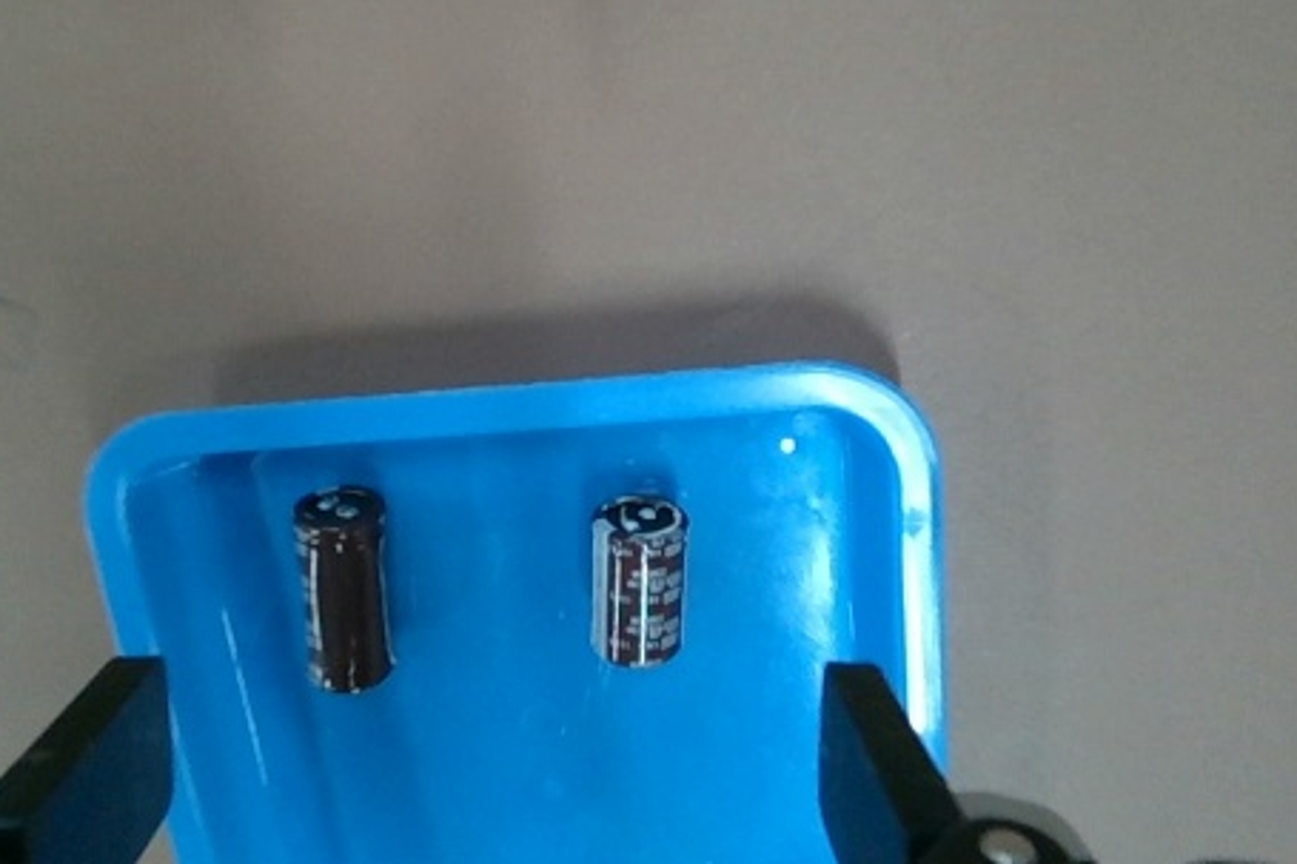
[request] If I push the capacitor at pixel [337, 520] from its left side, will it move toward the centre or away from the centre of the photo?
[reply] toward the centre
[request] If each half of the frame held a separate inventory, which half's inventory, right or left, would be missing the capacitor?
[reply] right
